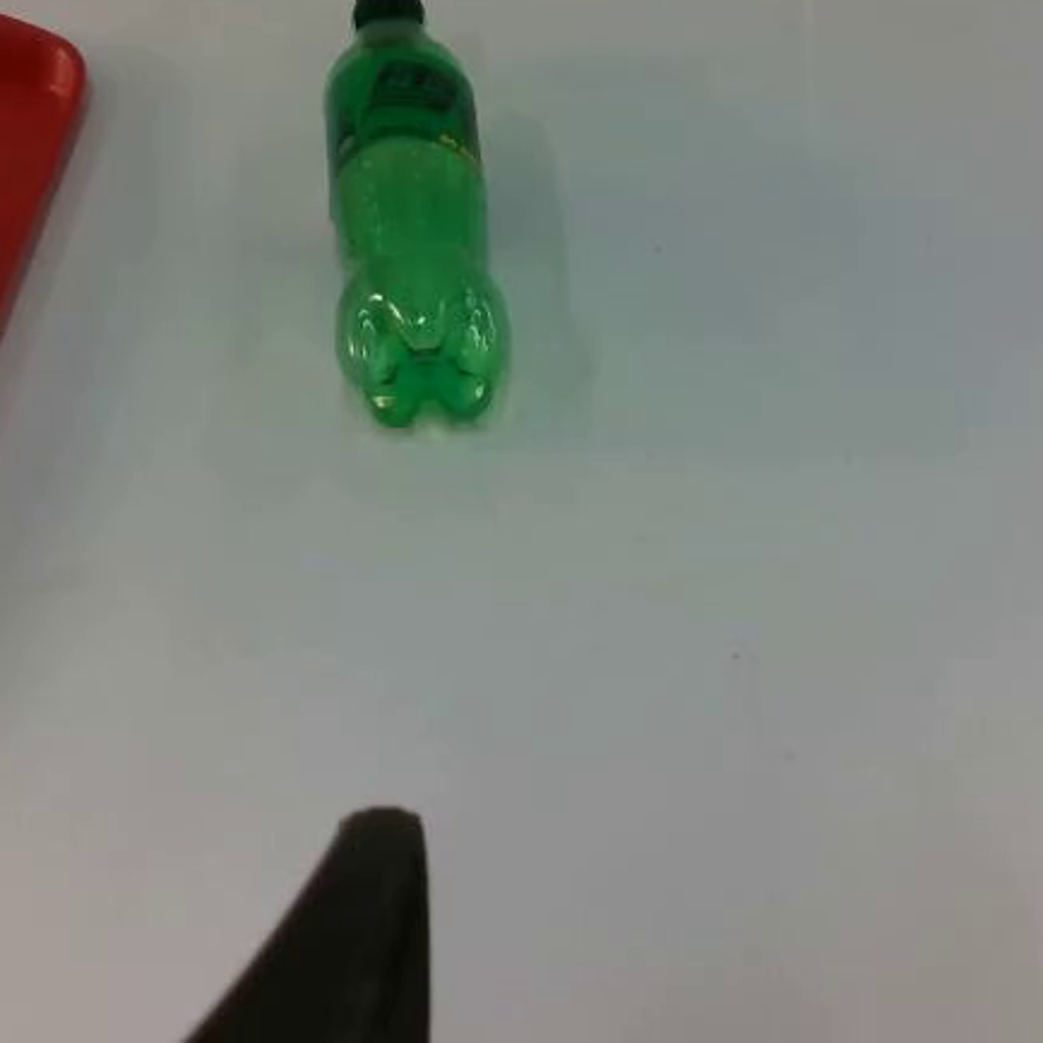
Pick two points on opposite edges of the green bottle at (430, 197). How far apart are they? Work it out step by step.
Actual size ≈ 5.7 cm
Opposite edges: (333, 202), (484, 195)
Size in pixels = √((484 − 333)² + (202 − 195)²) = 151 px
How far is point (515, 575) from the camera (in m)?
0.482
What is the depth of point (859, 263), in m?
0.574
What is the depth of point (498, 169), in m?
0.622
